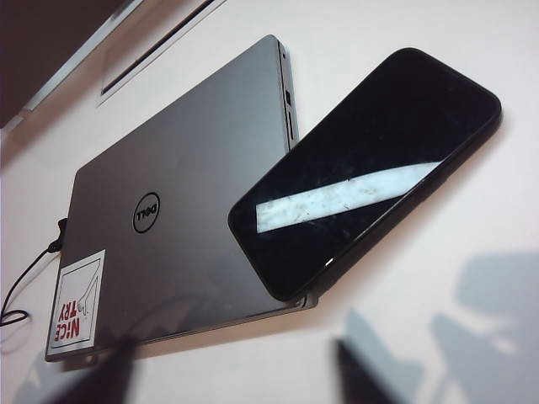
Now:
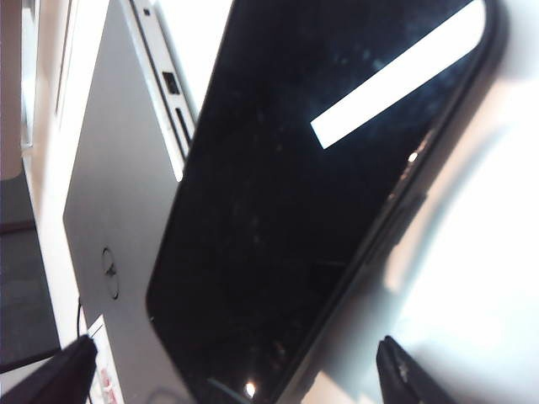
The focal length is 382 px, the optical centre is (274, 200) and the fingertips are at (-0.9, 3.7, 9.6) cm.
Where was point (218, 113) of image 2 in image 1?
[344, 114]
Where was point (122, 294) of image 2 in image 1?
[156, 228]
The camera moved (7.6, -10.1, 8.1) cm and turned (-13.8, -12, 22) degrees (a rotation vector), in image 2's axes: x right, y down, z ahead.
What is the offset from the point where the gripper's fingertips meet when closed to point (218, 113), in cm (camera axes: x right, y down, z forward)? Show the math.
Match in image 1: (344, 114)
Lens distortion: small
Corrected for the turn = (344, 114) rotated by (13.8, 12, -22) degrees = (377, -37)
Parallax in x = 377 - 218 = 159 px
Pixels from centre = 377 - 274 = 103 px
Depth = (focal length × move right - pixels from centre × move ahead) / parallax = (382 × 7.6 - 103 × 8.1) / 159 = (2903.2 - 834.3) / 159 = 2068.9 / 159 = 13.0 cm
Right of the camera = (x - centre x) × depth / focal length = (218 - 274) × 13.0 / 382 = -1.9 cm
Down from the camera = (y - centre y) × depth / focal length = (113 - 200) × 13.0 / 382 = -3.0 cm
Offset = (right, down, depth) - fingertips = (-1.9, -3.0, 13.0) - (-0.9, 3.7, 9.6) = (-1.0, -6.7, 3.4) cm
Between the fingers? no
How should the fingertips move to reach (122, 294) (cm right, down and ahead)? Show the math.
Match in image 1: (156, 228)
Lens distortion: small
Corrected for the turn = (156, 228) rotated by (13.8, 12, -22) degrees = (239, 164)
Parallax in y = 164 - 294 = -130 px
Pixels from centre = 164 - 200 = -36 px
Depth = (focal length × move down - pixels from centre × move ahead) / parallax = (382 × (-10.1) - (-36) × 8.1) / (-130) = (-3858.2 - (-291.6)) / (-130) = -3566.6 / (-130) = 27.4 cm
Right of the camera = (x - centre x) × depth / focal length = (122 - 274) × 27.4 / 382 = -10.9 cm
Down from the camera = (y - centre y) × depth / focal length = (294 - 200) × 27.4 / 382 = 6.7 cm
Offset = (right, down, depth) - fingertips = (-10.9, 6.7, 27.4) - (-0.9, 3.7, 9.6) = (-10.0, 3.0, 17.8) cm
Between the fingers? no
